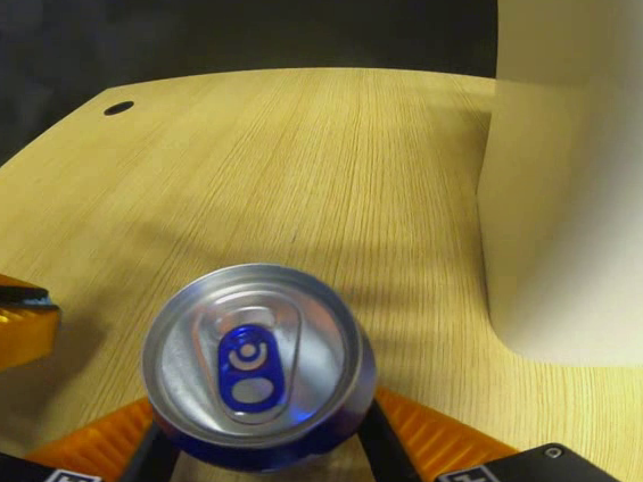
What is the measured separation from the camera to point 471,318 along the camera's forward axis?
198 millimetres

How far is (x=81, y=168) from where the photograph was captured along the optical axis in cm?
33.6

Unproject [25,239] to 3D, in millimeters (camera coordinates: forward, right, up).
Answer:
(258, -275, 2)

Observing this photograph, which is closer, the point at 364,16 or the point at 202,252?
the point at 202,252

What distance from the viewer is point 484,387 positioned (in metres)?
0.17

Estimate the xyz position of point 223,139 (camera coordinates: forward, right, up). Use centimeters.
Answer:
(35.2, -9.8, 12.0)

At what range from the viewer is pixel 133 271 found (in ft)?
0.76

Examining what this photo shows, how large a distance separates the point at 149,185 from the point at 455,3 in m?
0.45

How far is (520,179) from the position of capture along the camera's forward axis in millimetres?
165

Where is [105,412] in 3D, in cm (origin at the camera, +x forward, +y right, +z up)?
(15.7, -11.7, -11.2)

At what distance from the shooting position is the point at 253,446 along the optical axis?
8.0cm

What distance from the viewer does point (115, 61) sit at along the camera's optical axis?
0.50 metres

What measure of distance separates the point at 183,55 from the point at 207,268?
47.0 centimetres

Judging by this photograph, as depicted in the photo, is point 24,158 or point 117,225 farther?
point 24,158

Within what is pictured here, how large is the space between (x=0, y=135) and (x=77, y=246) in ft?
1.89

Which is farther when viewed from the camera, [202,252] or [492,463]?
[202,252]

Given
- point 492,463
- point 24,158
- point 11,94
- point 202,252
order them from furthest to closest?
point 11,94, point 24,158, point 202,252, point 492,463

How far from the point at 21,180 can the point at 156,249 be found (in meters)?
0.28

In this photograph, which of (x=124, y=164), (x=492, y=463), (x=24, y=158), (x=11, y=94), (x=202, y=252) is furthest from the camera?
(x=11, y=94)

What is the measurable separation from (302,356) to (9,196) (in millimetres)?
435

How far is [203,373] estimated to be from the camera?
90 mm

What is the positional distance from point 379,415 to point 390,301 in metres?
0.10

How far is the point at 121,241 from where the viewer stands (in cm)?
25.2
